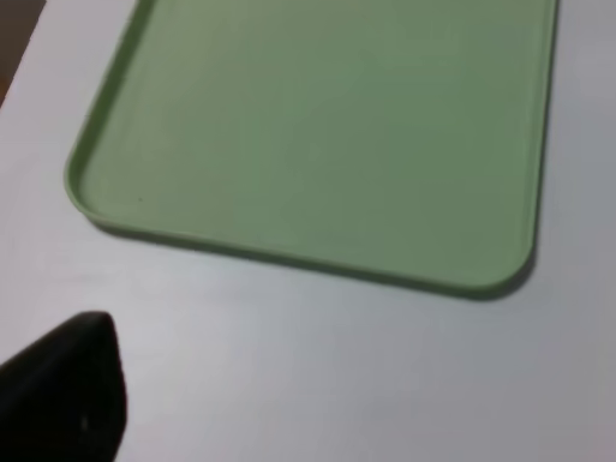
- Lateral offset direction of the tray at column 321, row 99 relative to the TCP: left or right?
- left
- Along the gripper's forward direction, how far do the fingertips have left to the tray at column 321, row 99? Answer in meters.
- approximately 0.325 meters
